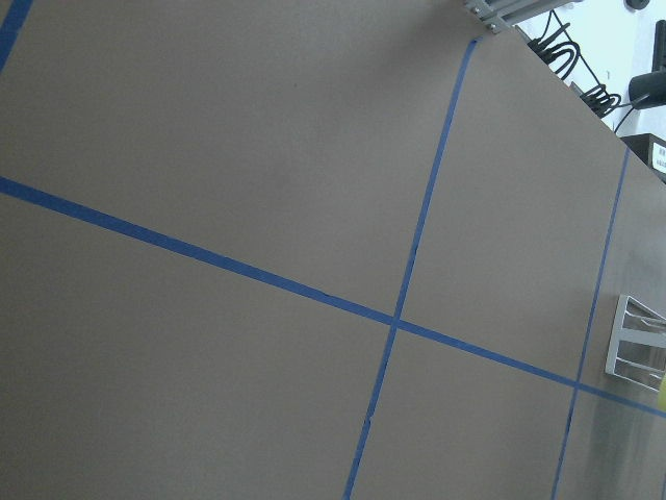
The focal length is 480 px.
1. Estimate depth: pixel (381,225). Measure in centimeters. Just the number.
50.3
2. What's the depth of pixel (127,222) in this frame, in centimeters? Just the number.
36.3
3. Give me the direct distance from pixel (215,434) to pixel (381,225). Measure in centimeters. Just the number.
25.3
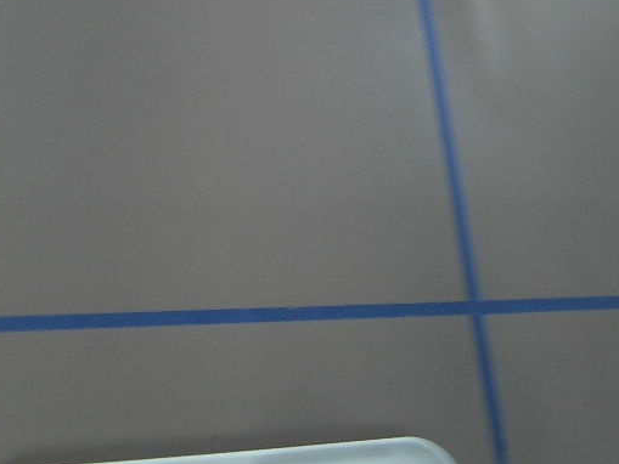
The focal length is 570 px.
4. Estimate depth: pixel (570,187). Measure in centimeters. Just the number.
45.8
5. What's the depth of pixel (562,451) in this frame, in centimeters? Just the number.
40.1
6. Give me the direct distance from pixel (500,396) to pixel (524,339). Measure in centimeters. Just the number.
4.6
